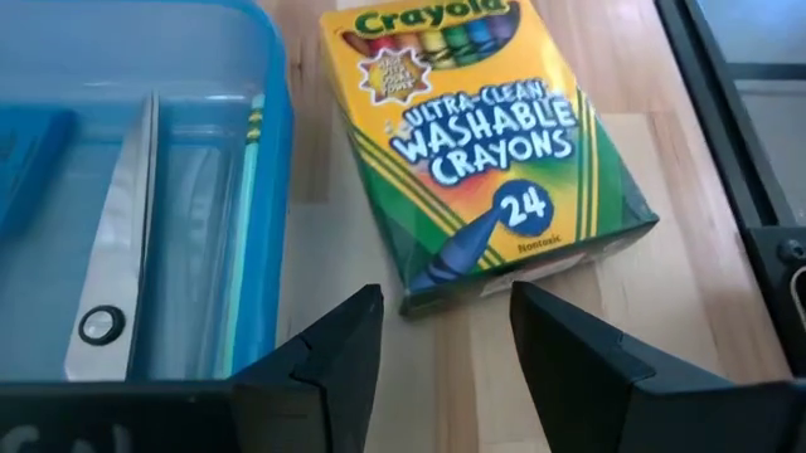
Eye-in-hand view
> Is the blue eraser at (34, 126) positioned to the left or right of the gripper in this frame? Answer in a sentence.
To line up with the blue eraser at (34, 126), the gripper must shift left.
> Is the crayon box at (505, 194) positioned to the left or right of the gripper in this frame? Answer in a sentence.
To line up with the crayon box at (505, 194), the gripper must shift right.
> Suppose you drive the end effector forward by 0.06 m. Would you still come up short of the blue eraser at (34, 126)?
no
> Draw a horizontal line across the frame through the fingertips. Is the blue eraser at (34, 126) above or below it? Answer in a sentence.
In the frame, the blue eraser at (34, 126) is above the fingertips.
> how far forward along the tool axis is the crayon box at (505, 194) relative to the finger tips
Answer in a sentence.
In the gripper's forward direction, the gap from the tips to the crayon box at (505, 194) measures 6 mm.
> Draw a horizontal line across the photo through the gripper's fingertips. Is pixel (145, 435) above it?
No.
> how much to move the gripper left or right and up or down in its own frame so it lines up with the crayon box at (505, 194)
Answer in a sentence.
The alignment correction needed for the crayon box at (505, 194) in the end effector's frame is 15 mm to the right and 28 mm up.
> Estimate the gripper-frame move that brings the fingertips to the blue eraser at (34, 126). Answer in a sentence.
In the end effector's own frame, reaching the blue eraser at (34, 126) takes a move of 126 mm to the left, 43 mm up and 32 mm forward.
